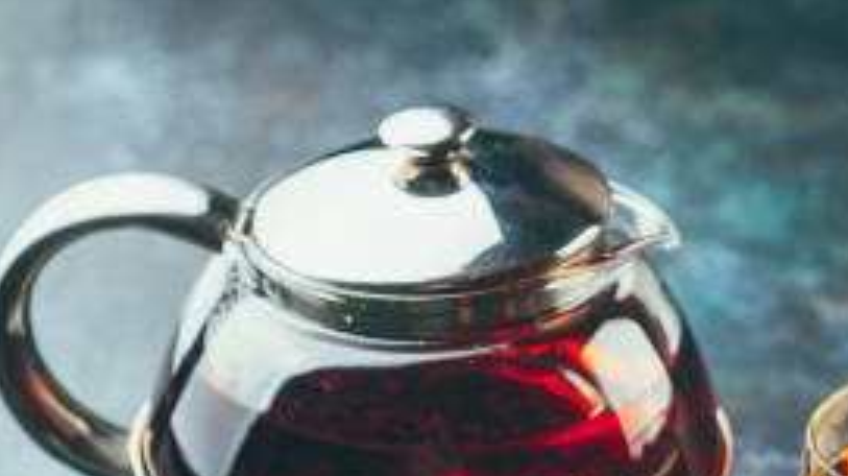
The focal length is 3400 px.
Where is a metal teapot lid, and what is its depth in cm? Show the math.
Location: (436, 227)
Endpoints: (242, 239), (658, 214)
Size in pixels = √((658 − 242)² + (239 − 214)²) = 417 px
True size ≈ 10.1 cm
Depth = focal length × true size ÷ size in pixels = 3400 × 10.1 ÷ 417 = 82.4 cm
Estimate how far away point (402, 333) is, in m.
0.819
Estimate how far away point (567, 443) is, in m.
0.831
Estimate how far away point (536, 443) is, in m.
0.826
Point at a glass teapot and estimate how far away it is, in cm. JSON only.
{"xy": [392, 389], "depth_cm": 82.1}
